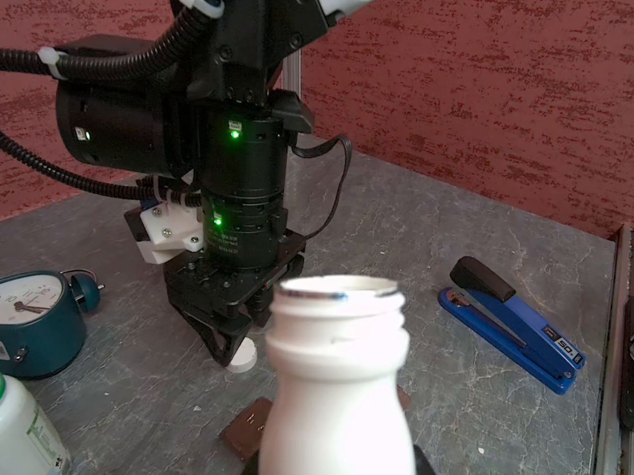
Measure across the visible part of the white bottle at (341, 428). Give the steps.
True span ≈ 2.9 cm
Edges: (264, 428), (408, 428)
Span in pixels = 408 - 264 = 144 px
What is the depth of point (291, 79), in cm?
83.8
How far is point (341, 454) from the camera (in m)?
0.064
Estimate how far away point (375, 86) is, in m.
0.747
